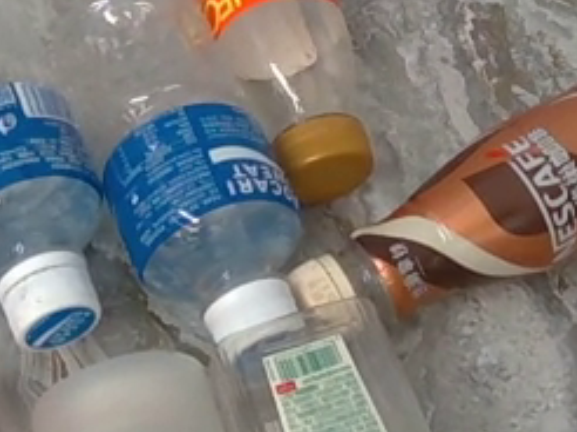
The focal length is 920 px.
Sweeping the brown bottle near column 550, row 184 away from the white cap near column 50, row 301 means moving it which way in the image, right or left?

right

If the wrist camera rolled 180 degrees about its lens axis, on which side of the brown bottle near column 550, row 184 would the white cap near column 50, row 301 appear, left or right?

right

